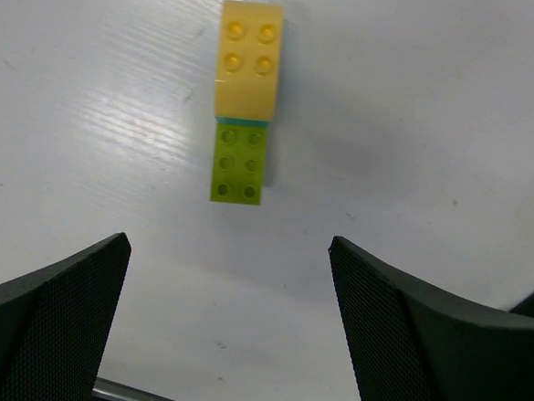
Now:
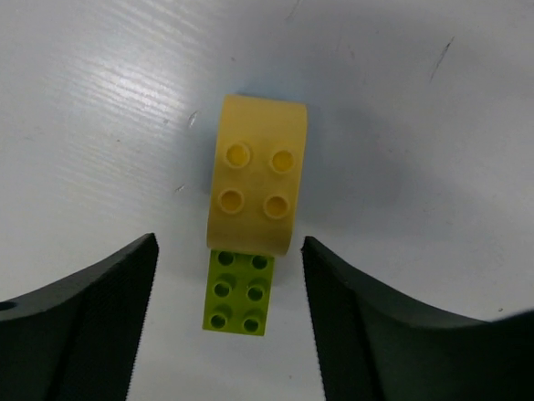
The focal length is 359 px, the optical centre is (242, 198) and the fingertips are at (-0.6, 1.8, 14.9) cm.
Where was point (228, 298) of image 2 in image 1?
[230, 171]
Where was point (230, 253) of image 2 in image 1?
[231, 129]
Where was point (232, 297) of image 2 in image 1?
[233, 170]
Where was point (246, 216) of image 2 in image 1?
[243, 72]
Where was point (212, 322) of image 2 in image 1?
[218, 191]
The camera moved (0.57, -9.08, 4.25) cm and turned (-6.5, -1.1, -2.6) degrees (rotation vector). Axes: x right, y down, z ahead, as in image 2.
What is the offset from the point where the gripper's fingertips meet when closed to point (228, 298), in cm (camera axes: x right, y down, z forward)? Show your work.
Same point in image 1: (230, 171)
Lens distortion: small
Without the rotation = (230, 171) rotated by (6.5, 1.1, 2.6) degrees = (239, 129)
Parallax in y = 129 - 298 = -169 px
Pixels from centre = 129 - 198 = -69 px
Depth = (focal length * move down - pixels from centre * move ahead) / parallax = (359 * (-9.08) - (-69) * 4.25) / (-169) = (-3259.72 - (-293.25)) / (-169) = -2966.47 / (-169) = 17.6 cm
Right of the camera = (x - centre x) * depth / focal length = (228 - 242) * 17.6 / 359 = -0.7 cm
Down from the camera = (y - centre y) * depth / focal length = (298 - 198) * 17.6 / 359 = 4.9 cm
Offset = (right, down, depth) - fingertips = (-0.7, 4.9, 17.6) - (-0.6, 1.8, 14.9) = (-0.1, 3.1, 2.7) cm
Is that point where the fingertips would close? no
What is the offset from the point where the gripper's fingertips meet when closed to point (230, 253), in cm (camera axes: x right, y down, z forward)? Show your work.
Same point in image 1: (231, 129)
Lens distortion: small
Without the rotation = (231, 129) rotated by (6.5, 1.1, 2.6) degrees = (242, 85)
Parallax in y = 85 - 253 = -168 px
Pixels from centre = 85 - 198 = -113 px
Depth = (focal length * move down - pixels from centre * move ahead) / parallax = (359 * (-9.08) - (-113) * 4.25) / (-168) = (-3259.72 - (-480.25)) / (-168) = -2779.47 / (-168) = 16.5 cm
Right of the camera = (x - centre x) * depth / focal length = (230 - 242) * 16.5 / 359 = -0.6 cm
Down from the camera = (y - centre y) * depth / focal length = (253 - 198) * 16.5 / 359 = 2.5 cm
Offset = (right, down, depth) - fingertips = (-0.6, 2.5, 16.5) - (-0.6, 1.8, 14.9) = (0.0, 0.7, 1.6) cm
Is that point where the fingertips would close? maybe
